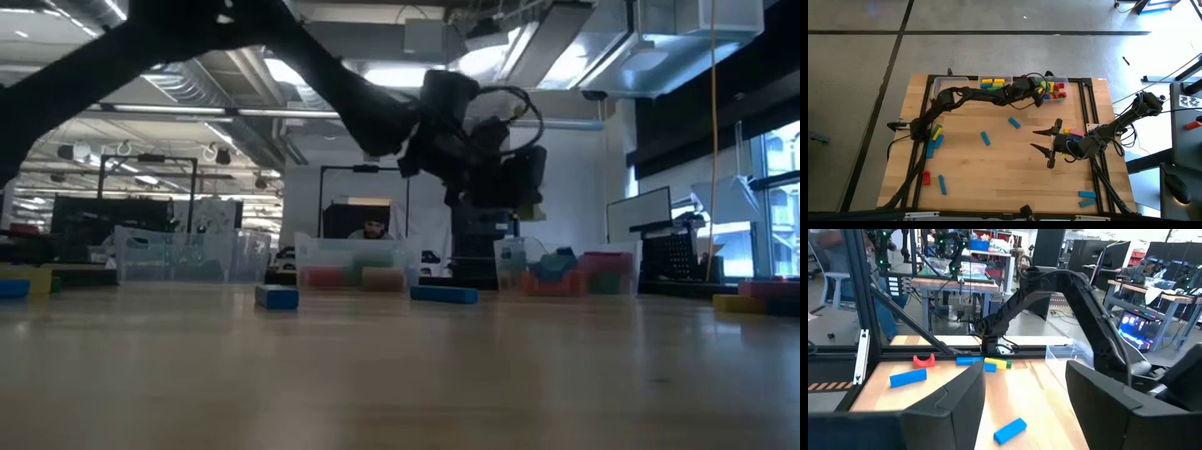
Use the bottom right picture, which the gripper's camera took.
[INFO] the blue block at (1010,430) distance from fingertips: 36.3 cm.
